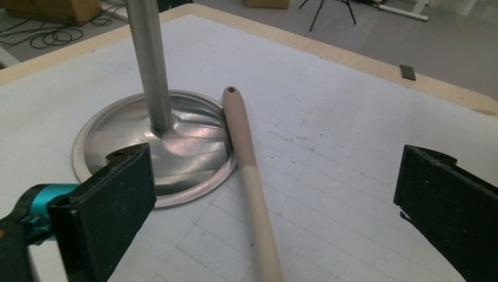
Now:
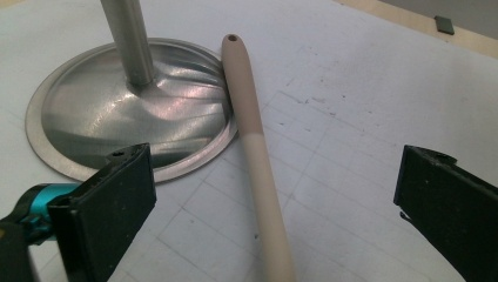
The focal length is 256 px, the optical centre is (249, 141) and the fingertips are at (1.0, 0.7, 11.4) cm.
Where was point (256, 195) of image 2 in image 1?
[252, 213]
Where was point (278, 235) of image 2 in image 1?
[269, 242]
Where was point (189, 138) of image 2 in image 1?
[199, 170]
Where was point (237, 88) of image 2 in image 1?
[236, 129]
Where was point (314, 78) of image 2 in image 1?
[297, 120]
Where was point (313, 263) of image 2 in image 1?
[296, 264]
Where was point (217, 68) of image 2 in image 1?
[220, 114]
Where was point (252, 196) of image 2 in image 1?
[249, 214]
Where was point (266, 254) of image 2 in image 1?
[259, 257]
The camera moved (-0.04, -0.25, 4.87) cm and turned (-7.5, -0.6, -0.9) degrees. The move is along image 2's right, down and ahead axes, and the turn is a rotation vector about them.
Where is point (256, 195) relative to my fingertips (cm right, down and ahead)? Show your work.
Same point in image 1: (252, 213)
Lens distortion: small
Without the rotation = (252, 213) rotated by (7.5, 0.6, 0.9) degrees = (254, 178)
Disparity in y = 178 - 195 = -17 px
Pixels from centre = 178 - 141 = 37 px
Depth = (focal length * move down - pixels from centre * move ahead) / disparity = (256 * (-0.25) - 37 * 4.87) / (-17) = (-64 - 180.19) / (-17) = -244.19 / (-17) = 14.4 cm
Right of the camera = (x - centre x) * depth / focal length = (256 - 249) * 14.4 / 256 = 0.4 cm
Down from the camera = (y - centre y) * depth / focal length = (195 - 141) * 14.4 / 256 = 3.0 cm
From the fingertips = (right, down, depth) - fingertips = (0.4, 3.0, 14.4) - (1.0, 0.7, 11.4) = (-0.6, 2.3, 3.0) cm
Between the fingers? no
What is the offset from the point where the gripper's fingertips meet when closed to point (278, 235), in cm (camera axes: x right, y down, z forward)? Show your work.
Same point in image 1: (269, 242)
Lens distortion: small
Without the rotation = (269, 242) rotated by (7.5, 0.6, 0.9) degrees = (270, 205)
Disparity in y = 205 - 235 = -30 px
Pixels from centre = 205 - 141 = 64 px
Depth = (focal length * move down - pixels from centre * move ahead) / disparity = (256 * (-0.25) - 64 * 4.87) / (-30) = (-64 - 311.68) / (-30) = -375.68 / (-30) = 12.5 cm
Right of the camera = (x - centre x) * depth / focal length = (278 - 249) * 12.5 / 256 = 1.4 cm
Down from the camera = (y - centre y) * depth / focal length = (235 - 141) * 12.5 / 256 = 4.6 cm
From the fingertips = (right, down, depth) - fingertips = (1.4, 4.6, 12.5) - (1.0, 0.7, 11.4) = (0.4, 3.9, 1.1) cm
Between the fingers? no
